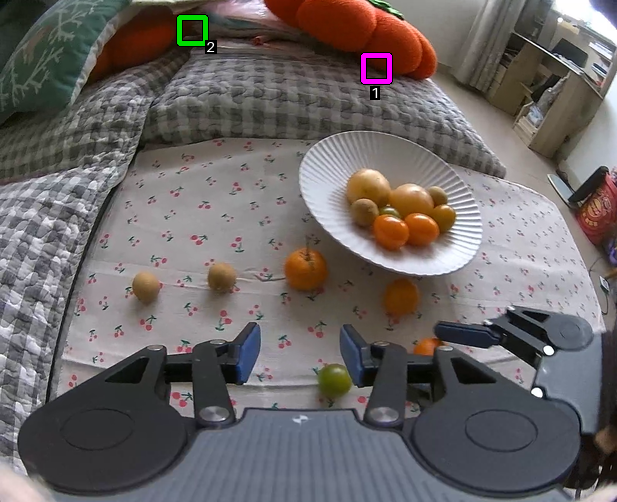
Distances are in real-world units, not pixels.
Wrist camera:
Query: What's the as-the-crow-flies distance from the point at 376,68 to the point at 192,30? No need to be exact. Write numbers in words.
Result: three hundred ninety-six millimetres
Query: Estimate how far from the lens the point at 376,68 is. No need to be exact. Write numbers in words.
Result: four hundred twenty-five millimetres
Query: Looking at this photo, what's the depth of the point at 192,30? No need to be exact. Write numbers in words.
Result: four hundred thirty millimetres
